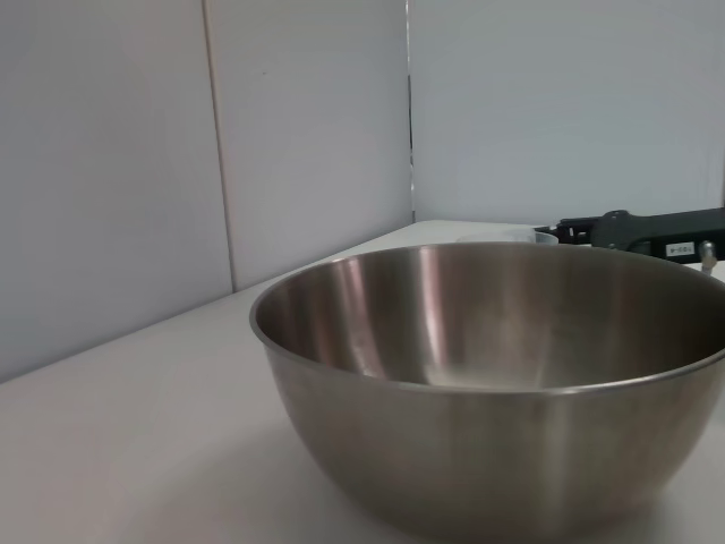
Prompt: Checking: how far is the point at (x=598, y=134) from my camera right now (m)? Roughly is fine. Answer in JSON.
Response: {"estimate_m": 0.84}

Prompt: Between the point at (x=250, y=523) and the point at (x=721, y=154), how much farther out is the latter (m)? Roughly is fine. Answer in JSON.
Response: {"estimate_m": 0.46}

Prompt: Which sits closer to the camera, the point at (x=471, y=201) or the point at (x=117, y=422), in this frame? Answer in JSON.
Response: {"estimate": "point at (x=117, y=422)"}

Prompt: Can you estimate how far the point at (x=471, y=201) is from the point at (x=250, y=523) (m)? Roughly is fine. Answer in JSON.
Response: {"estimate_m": 0.71}

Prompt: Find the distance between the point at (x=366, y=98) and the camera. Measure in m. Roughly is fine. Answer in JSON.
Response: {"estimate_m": 0.87}

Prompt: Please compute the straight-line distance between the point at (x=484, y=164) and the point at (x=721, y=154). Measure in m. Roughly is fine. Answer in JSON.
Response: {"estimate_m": 0.28}

